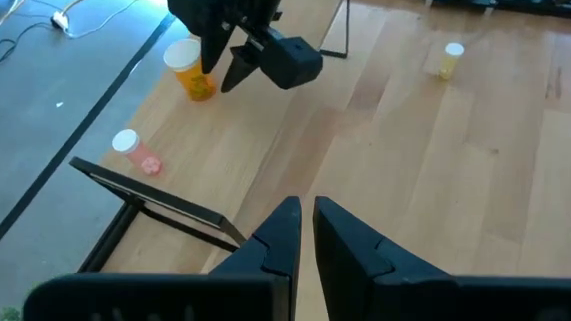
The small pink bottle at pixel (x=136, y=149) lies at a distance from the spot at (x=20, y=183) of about 66.5 inches.
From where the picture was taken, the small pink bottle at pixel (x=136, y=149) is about 13.0 inches away.
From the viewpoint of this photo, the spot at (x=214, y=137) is 15.1 inches away.
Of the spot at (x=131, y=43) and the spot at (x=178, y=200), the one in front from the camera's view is the spot at (x=178, y=200).
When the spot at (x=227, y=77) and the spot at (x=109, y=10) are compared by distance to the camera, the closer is the spot at (x=227, y=77).
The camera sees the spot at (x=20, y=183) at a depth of 61.0 inches.
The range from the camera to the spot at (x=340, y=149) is 20.5 inches.
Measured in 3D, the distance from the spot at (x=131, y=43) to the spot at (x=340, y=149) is 73.3 inches.
